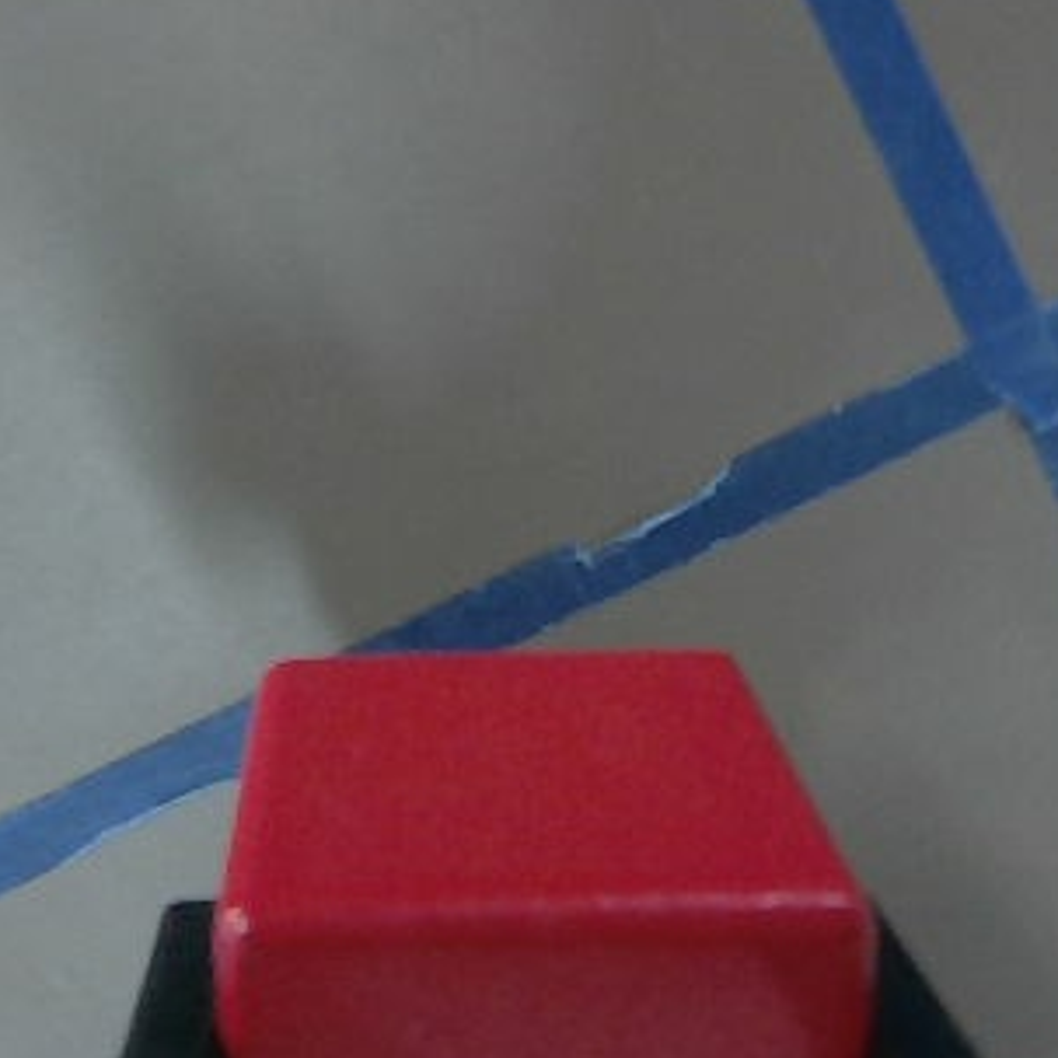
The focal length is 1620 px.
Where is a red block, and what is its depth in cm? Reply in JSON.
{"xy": [546, 930], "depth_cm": 11.8}
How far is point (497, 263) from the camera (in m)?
0.209
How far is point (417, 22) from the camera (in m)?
0.204
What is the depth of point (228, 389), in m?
0.213
